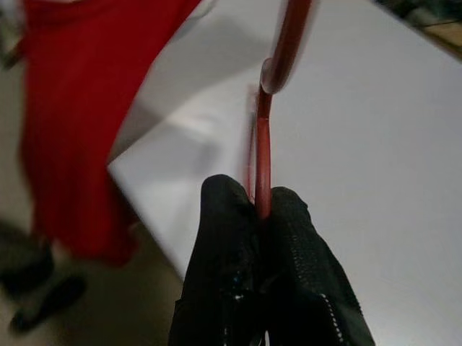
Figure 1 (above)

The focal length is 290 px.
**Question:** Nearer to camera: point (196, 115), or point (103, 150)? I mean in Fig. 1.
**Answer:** point (103, 150)

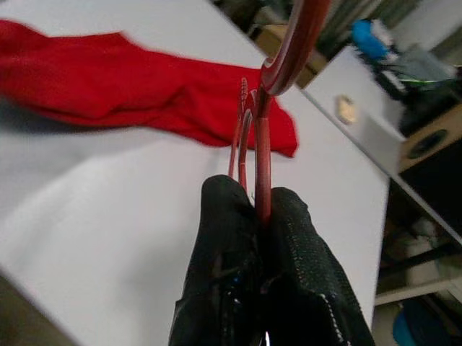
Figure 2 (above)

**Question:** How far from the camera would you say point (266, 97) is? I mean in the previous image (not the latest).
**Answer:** ~9 centimeters

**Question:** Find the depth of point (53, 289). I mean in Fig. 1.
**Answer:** ~82 centimeters

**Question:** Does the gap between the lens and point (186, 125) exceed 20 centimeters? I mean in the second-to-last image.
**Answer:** yes

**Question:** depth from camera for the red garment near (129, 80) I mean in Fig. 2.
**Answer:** ~37 centimeters

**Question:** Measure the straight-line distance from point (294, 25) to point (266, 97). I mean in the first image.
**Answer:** ~3 centimeters

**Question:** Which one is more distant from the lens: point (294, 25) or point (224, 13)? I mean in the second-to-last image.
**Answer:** point (224, 13)

